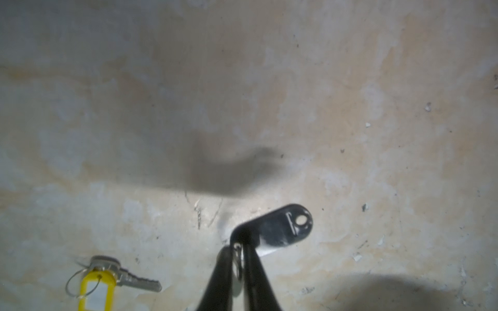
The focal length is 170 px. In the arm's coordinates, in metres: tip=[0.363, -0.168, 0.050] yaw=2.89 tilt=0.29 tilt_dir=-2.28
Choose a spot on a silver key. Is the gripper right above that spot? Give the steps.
Silver key: at (101, 262)
Spot straight below the gripper: (237, 219)
Offset right in the image ~ -0.098 m
Offset up in the image ~ -0.026 m
Image right, in the arm's axes = (cos(yaw), sin(yaw)) = (cos(2.89), sin(2.89)) = (-0.969, 0.249)
Image up, in the arm's axes = (-sin(yaw), cos(yaw)) = (-0.249, -0.969)
Move = offset right * image right + offset up * image up = -0.098 * (-0.969, 0.249) + (-0.026) * (-0.249, -0.969) = (0.101, 0.001) m
Target = tip + move = (0.363, -0.168) + (0.101, 0.001) = (0.464, -0.167) m
Distance to move = sqrt(0.101**2 + 0.001**2) = 0.101 m
Lined up (within 0.02 m)? 0.101 >= 0.02, so no
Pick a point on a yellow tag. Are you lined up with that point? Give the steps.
Yellow tag: at (99, 299)
Spot straight below the gripper: (237, 219)
Offset right in the image ~ -0.105 m
Offset up in the image ~ -0.057 m
Image right, in the arm's axes = (cos(yaw), sin(yaw)) = (cos(2.89), sin(2.89)) = (-0.969, 0.249)
Image up, in the arm's axes = (-sin(yaw), cos(yaw)) = (-0.249, -0.969)
Move = offset right * image right + offset up * image up = -0.105 * (-0.969, 0.249) + (-0.057) * (-0.249, -0.969) = (0.116, 0.029) m
Target = tip + move = (0.363, -0.168) + (0.116, 0.029) = (0.479, -0.139) m
Distance to move = sqrt(0.116**2 + 0.029**2) = 0.120 m
Lined up (within 0.02 m)? 0.120 >= 0.02, so no
